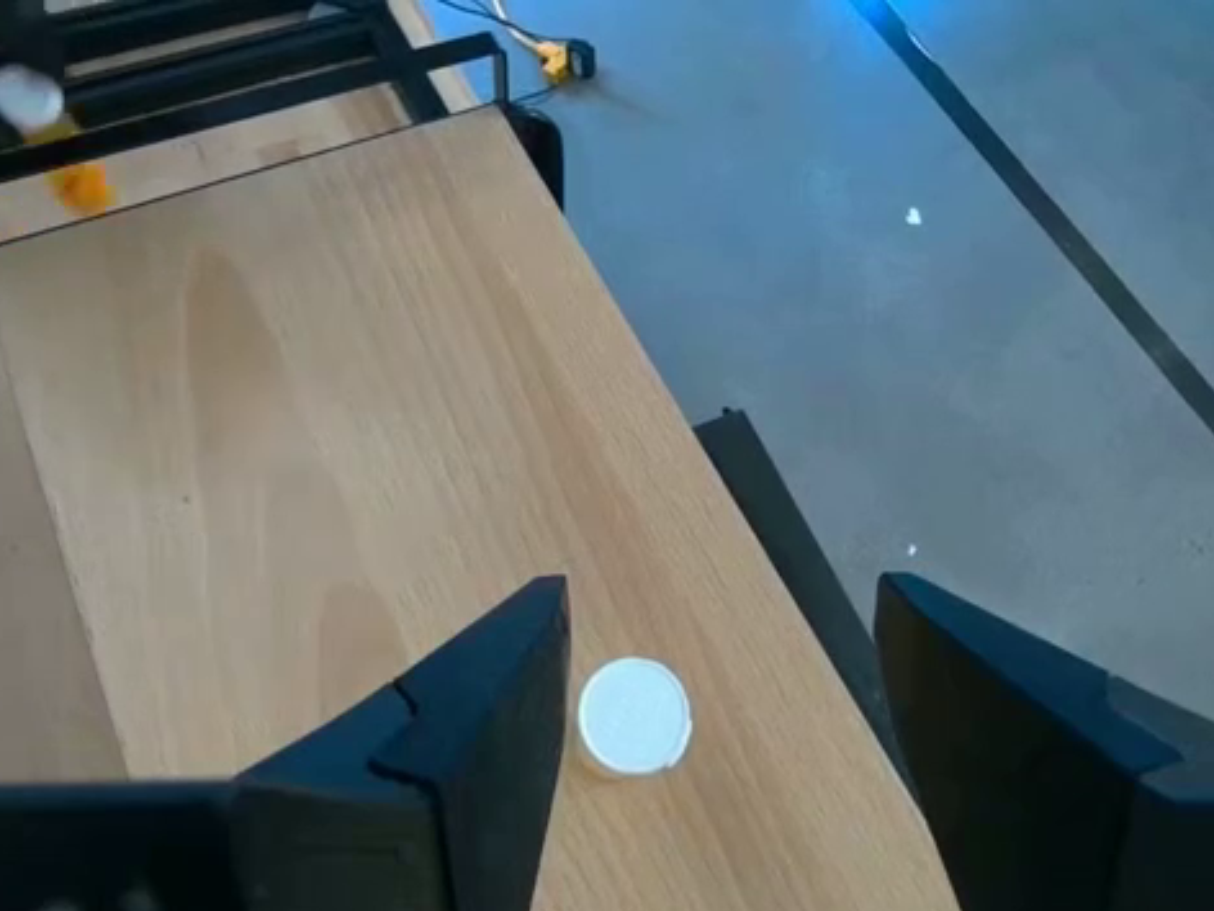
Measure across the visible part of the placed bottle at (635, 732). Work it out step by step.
True size: about 2.6 cm
Endpoints: (635, 657), (635, 775)
Apparent size = 775 - 657 = 118 px
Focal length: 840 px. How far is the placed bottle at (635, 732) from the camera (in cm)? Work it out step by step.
Depth = focal length * true size / apparent size = 840 * 2.6 / 118 = 18.5 cm
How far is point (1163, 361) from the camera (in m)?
1.628
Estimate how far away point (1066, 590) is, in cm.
139.6
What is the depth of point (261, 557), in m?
0.258
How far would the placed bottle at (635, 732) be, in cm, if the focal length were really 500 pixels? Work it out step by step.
Depth = focal length * true size / apparent size = 500 * 2.6 / 118 = 11.0 cm
